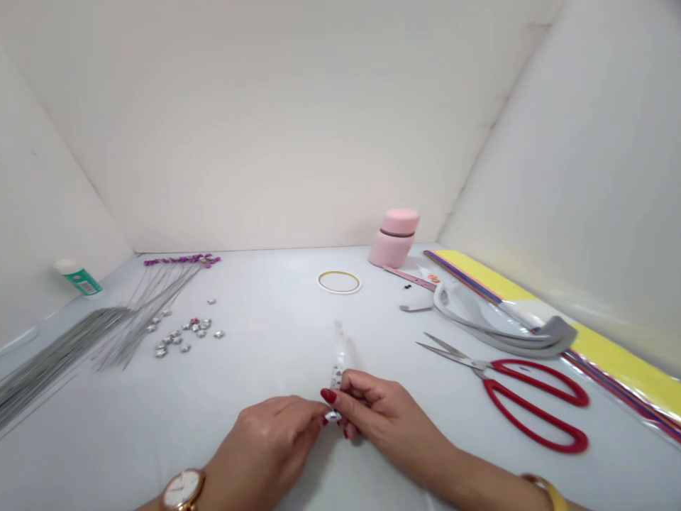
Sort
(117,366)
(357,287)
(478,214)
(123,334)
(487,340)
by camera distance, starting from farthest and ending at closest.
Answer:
(478,214)
(357,287)
(487,340)
(123,334)
(117,366)

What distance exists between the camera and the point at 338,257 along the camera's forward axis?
0.559 metres

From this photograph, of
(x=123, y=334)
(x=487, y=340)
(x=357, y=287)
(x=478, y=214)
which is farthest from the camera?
(x=478, y=214)

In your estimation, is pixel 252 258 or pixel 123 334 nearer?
pixel 123 334

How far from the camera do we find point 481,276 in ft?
3.589

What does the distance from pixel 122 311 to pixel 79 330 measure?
0.196ft

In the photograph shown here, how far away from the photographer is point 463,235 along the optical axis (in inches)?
25.02

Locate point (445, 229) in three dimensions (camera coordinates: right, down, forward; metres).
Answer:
(0.277, -0.094, 0.696)

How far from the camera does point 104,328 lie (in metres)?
0.264

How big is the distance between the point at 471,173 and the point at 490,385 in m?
0.551

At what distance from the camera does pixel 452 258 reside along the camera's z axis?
1164mm

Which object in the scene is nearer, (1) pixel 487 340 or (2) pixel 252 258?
(1) pixel 487 340

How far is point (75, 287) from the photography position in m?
0.279

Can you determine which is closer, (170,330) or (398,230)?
(170,330)

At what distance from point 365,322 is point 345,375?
15.7cm

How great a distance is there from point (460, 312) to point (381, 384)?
266mm

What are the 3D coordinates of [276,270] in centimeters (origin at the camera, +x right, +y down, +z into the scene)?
(-14.1, 4.4, 47.4)

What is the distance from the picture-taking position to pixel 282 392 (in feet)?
0.836

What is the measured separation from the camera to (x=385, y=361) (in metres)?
0.322

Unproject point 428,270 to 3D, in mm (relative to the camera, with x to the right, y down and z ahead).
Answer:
(187, 45, 548)

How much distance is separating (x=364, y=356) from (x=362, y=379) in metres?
0.104

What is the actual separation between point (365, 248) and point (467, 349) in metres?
0.347

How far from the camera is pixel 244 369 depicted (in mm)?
264
